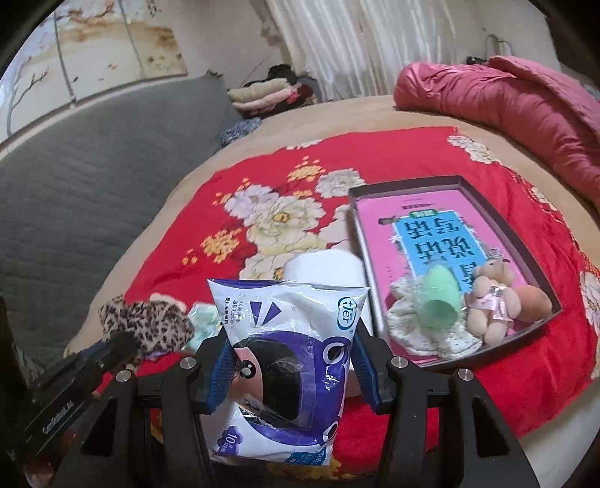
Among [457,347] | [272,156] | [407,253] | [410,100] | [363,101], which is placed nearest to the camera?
[457,347]

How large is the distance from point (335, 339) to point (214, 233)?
0.424 meters

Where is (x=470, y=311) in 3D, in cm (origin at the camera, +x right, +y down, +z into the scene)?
(16.7, 5.2, 17.2)

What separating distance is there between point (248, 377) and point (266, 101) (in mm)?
1996

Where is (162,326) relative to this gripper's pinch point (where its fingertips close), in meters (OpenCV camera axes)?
(-0.119, 0.024, 0.044)

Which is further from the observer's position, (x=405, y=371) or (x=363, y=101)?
(x=363, y=101)

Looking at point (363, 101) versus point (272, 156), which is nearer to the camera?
point (272, 156)

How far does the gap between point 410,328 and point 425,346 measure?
0.023 meters

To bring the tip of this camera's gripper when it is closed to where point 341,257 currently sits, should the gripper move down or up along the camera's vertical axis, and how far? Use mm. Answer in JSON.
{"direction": "up", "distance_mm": 37}

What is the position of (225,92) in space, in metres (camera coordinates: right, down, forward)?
(-0.572, -1.338, 1.470)

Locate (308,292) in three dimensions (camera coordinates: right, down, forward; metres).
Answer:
(0.005, 0.015, 0.099)

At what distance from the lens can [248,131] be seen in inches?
51.90

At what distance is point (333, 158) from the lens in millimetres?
565

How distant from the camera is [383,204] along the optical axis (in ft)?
1.180

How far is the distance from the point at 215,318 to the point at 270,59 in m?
2.928

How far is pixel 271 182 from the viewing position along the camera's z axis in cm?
57.1

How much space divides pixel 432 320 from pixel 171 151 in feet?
3.776

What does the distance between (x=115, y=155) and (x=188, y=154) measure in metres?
0.448

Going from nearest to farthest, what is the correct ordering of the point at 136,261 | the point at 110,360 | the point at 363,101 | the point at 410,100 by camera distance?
the point at 110,360
the point at 136,261
the point at 410,100
the point at 363,101

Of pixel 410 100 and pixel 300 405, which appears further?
pixel 410 100

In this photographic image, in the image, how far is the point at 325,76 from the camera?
2049 mm

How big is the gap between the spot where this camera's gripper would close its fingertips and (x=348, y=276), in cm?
9.0

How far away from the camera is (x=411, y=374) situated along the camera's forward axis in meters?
0.068

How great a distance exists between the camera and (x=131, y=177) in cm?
67.9

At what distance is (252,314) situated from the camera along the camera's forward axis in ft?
0.316

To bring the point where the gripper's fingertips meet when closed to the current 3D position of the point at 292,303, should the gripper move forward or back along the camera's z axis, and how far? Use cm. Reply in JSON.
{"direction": "back", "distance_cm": 3.1}

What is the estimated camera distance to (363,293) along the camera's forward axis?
0.101 metres
